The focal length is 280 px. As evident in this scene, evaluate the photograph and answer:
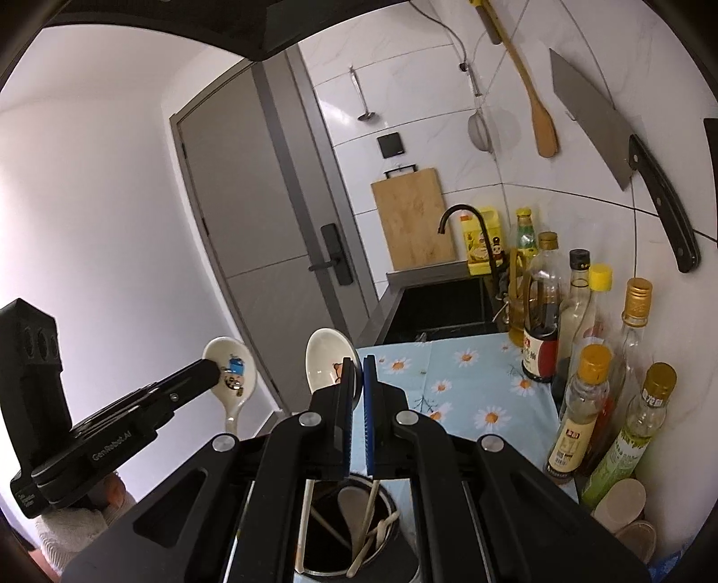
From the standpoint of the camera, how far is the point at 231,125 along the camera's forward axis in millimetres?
1084

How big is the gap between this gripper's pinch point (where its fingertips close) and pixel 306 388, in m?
1.648

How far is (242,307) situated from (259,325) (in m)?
0.145

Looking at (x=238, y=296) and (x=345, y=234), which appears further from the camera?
(x=238, y=296)

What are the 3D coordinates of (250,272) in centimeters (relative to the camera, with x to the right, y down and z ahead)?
(-56.7, -13.4, 141.0)

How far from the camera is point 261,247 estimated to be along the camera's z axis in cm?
132.6

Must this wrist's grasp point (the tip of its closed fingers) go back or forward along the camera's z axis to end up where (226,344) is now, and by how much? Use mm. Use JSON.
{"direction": "forward", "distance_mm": 39}

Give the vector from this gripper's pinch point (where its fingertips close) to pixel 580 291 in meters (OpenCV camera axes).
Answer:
(0.297, -0.045, 0.147)

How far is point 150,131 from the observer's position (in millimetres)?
1056

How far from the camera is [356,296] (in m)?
1.264

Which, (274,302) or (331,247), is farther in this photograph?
(274,302)

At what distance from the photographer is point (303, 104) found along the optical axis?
951mm

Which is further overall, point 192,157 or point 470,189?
point 192,157

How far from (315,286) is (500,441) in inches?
50.31

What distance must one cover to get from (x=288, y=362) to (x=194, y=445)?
0.784 meters

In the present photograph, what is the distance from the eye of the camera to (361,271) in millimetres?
1199

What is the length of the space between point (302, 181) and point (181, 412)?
4.401 ft

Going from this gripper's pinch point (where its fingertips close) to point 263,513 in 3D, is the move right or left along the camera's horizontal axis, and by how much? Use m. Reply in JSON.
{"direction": "left", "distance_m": 0.021}

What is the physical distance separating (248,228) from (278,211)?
21.4 centimetres

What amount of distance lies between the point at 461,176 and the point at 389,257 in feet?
1.439

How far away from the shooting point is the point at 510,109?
0.458 m

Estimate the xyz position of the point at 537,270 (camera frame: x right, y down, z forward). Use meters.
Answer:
(0.288, -0.044, 0.367)

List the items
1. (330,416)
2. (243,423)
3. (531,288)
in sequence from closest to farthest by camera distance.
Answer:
(330,416) < (531,288) < (243,423)

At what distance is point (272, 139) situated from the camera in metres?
1.064

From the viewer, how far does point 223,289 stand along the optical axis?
150.3cm

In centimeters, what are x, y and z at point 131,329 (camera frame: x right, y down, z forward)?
(-109.2, 15.6, 100.5)

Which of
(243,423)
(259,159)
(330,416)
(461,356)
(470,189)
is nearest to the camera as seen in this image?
(330,416)
